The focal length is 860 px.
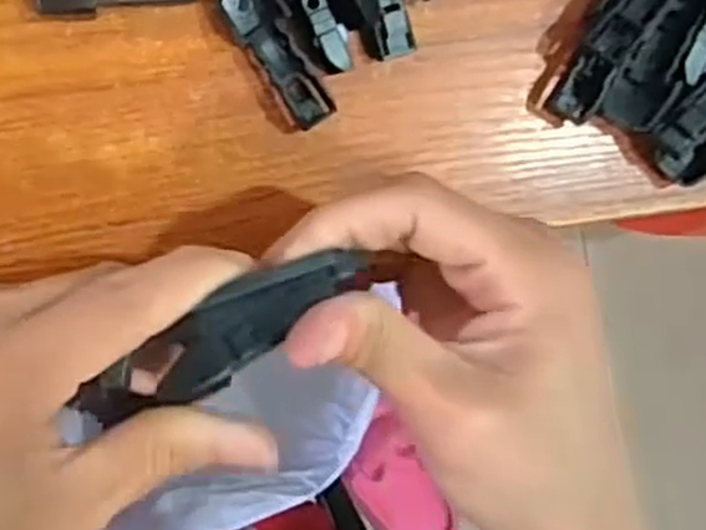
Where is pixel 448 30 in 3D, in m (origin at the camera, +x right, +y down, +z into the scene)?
(0.031, -0.077, 0.289)

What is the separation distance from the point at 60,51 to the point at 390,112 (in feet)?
0.35

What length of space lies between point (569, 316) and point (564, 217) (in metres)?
0.08

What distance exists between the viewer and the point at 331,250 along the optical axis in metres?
0.23

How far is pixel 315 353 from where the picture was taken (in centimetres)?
21.2

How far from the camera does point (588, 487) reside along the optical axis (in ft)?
0.80

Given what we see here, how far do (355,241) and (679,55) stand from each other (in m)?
0.14

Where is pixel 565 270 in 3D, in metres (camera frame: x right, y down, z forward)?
(0.050, 0.000, 0.231)

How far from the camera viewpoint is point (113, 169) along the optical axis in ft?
0.85

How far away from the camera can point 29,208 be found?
25.3 cm

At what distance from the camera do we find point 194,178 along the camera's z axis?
27.0 cm

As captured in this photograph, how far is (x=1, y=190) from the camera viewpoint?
0.25 metres

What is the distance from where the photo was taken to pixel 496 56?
294 millimetres

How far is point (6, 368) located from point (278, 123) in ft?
0.41

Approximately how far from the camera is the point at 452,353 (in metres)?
0.23

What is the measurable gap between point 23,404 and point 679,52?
0.23 metres

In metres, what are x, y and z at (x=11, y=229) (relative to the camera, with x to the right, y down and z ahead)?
(-0.104, -0.010, 0.253)
